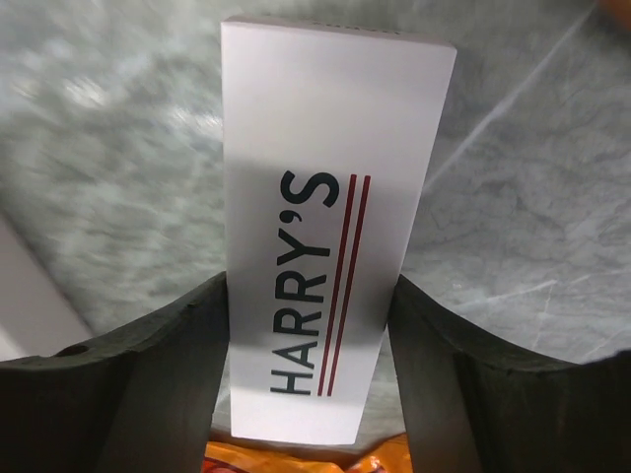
[request] For the orange pack at pixel (x=224, y=458), what's the left/right correction for the gripper? No need to be exact.
[reply] Left by 0.05 meters.
[request] Quick one: depth of the orange pack at pixel (x=224, y=458)? No need to be exact.
[reply] 0.23 meters.
